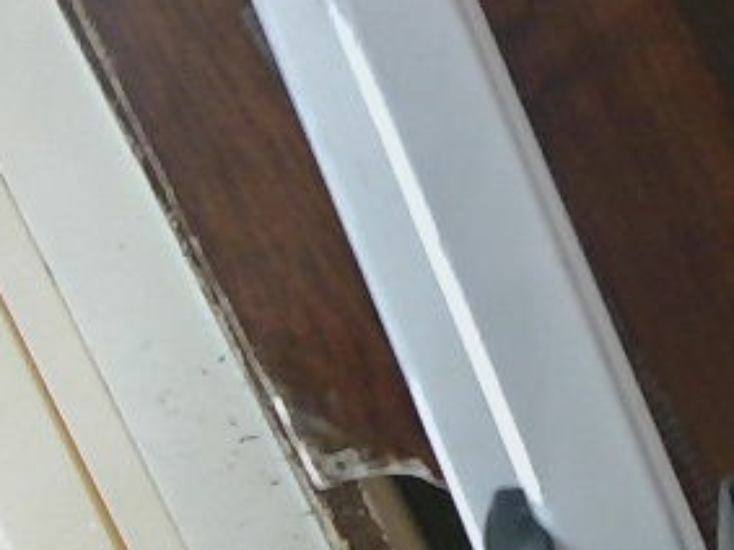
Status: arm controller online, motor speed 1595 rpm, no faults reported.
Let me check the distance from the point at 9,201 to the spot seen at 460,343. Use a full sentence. In the real scene, the point at 9,201 and the spot seen at 460,343 are separated by 167 millimeters, point to point.
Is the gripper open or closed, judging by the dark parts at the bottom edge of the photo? Apparently open, with dark parts apart
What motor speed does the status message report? The reported motor speed is 1595 rpm.
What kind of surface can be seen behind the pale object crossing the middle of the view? A dark brown, wood-like surface
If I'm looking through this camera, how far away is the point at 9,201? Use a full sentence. Relative to the camera, the point at 9,201 sits at a depth of 286 millimeters.
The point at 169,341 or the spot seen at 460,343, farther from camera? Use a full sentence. Of the point at 169,341 and the spot seen at 460,343, the more remote from the camera is the point at 169,341.
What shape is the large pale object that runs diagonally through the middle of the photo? It is a long, straight strip with a raised ridge along it.
